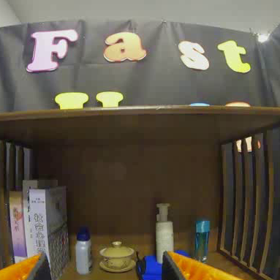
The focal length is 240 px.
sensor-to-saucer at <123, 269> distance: 474 millimetres
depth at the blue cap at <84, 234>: 477 millimetres
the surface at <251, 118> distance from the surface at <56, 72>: 1095 millimetres
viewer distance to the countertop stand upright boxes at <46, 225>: 396 millimetres
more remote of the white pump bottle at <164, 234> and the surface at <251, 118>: the white pump bottle at <164, 234>
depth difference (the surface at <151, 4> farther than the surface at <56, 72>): 1162 millimetres
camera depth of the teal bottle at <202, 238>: 521 millimetres
